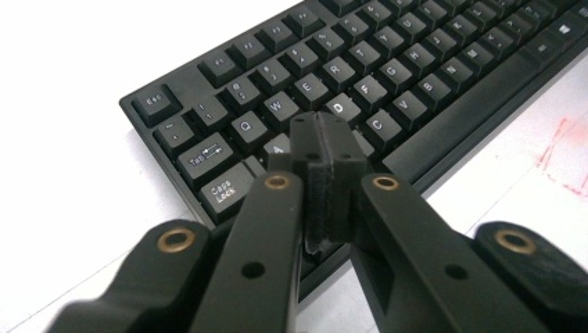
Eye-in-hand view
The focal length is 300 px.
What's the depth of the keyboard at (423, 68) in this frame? In this image, the depth of the keyboard at (423, 68) is roughly 6 inches.
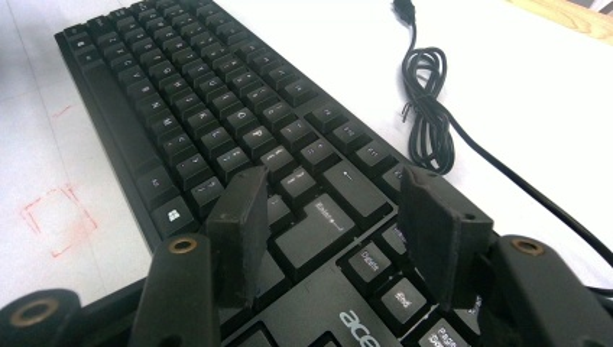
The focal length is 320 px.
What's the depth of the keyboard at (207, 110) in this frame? In this image, the depth of the keyboard at (207, 110) is roughly 7 inches.
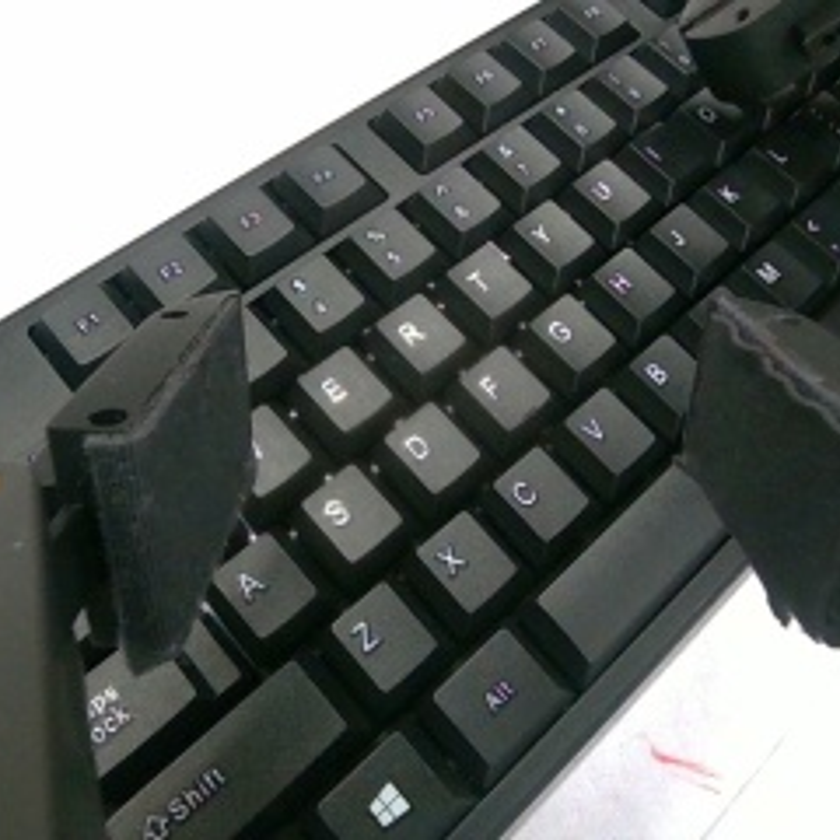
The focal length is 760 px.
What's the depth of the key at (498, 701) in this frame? In this image, the depth of the key at (498, 701) is roughly 5 inches.
